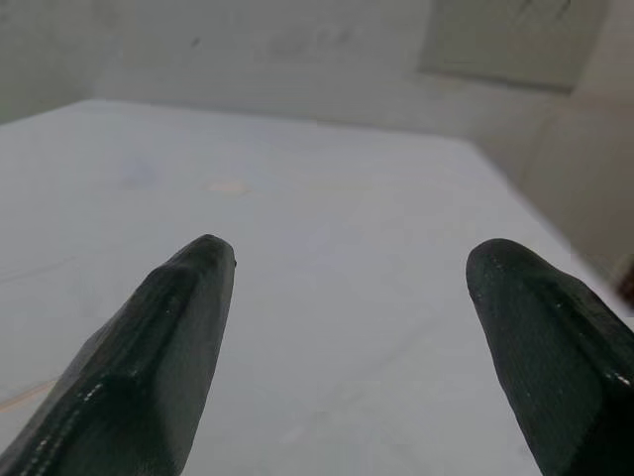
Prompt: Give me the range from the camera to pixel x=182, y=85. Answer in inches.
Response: 34.3 in

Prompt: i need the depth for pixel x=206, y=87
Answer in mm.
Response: 872 mm

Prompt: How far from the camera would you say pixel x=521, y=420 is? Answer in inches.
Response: 3.1 in

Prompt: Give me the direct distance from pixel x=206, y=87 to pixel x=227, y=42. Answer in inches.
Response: 4.1 in

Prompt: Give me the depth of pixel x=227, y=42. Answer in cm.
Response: 83.4 cm

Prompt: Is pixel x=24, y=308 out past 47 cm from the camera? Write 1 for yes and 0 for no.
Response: 0

